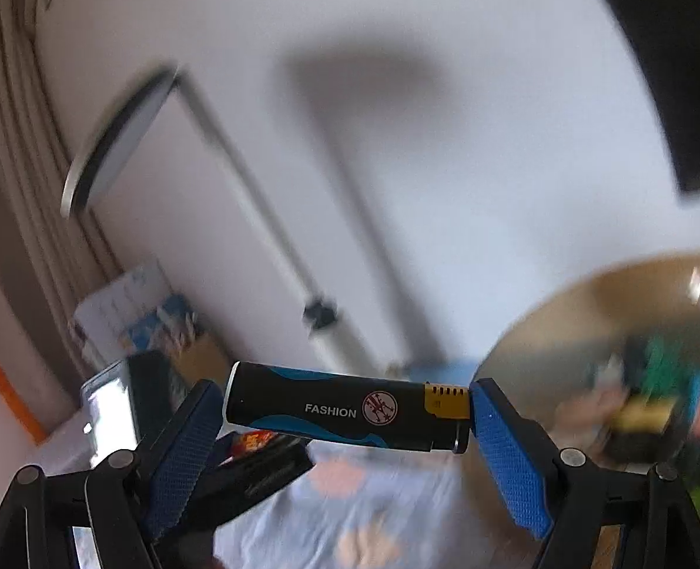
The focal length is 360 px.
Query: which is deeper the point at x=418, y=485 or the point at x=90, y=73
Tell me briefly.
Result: The point at x=90, y=73.
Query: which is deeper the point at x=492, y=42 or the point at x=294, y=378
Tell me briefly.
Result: The point at x=492, y=42.
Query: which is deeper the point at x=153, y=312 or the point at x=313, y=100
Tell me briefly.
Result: The point at x=153, y=312.
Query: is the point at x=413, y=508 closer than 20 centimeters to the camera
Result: No
